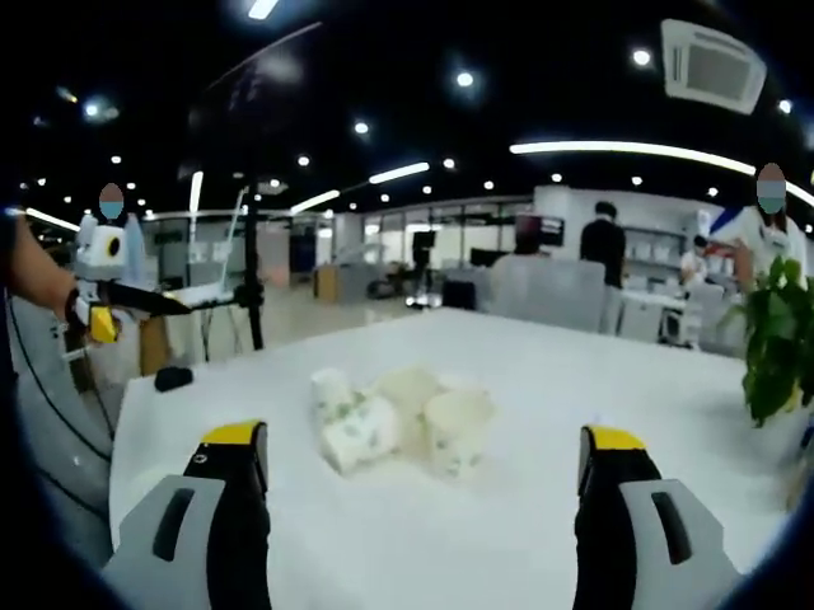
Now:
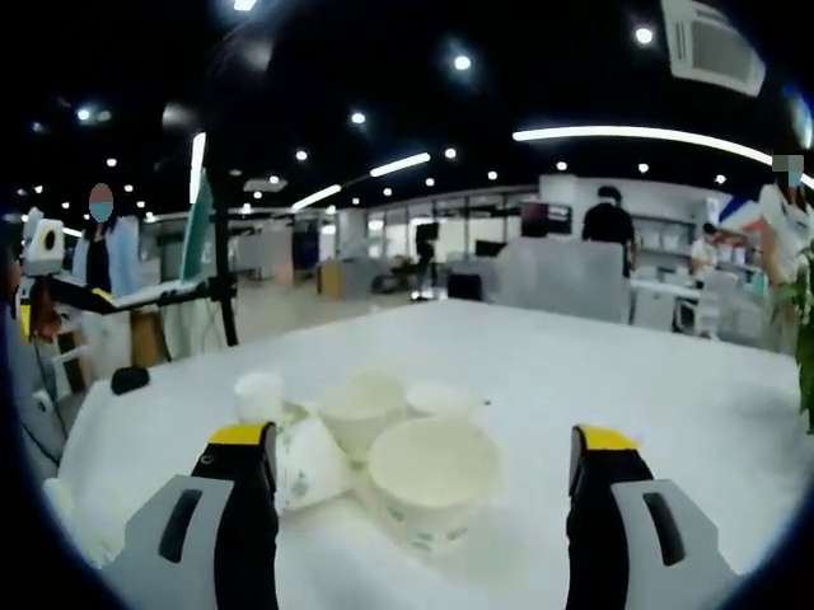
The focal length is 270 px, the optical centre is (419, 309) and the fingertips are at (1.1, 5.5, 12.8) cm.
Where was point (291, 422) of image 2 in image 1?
[358, 403]
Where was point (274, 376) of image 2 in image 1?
[339, 372]
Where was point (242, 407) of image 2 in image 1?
[320, 393]
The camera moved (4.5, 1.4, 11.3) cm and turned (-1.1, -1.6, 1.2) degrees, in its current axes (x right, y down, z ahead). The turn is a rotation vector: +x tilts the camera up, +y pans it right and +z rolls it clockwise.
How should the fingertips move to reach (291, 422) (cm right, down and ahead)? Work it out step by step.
In image 1: (358, 403)
Lens distortion: too large to triangulate
Estimated depth: about 18.9 cm
Right of the camera: about -10.5 cm
Down from the camera: about 9.3 cm
Offset = (right, down, depth) - fingertips = (-10.5, 9.3, 18.9) - (1.1, 5.5, 12.8) = (-11.6, 3.8, 6.1) cm
Between the fingers? no
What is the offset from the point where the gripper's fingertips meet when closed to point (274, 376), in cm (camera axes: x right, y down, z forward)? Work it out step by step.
In image 1: (339, 372)
Lens distortion: too large to triangulate
Estimated depth: about 22.1 cm
Right of the camera: about -13.6 cm
Down from the camera: about 6.3 cm
Offset = (right, down, depth) - fingertips = (-13.6, 6.3, 22.1) - (1.1, 5.5, 12.8) = (-14.7, 0.8, 9.3) cm
Between the fingers? no
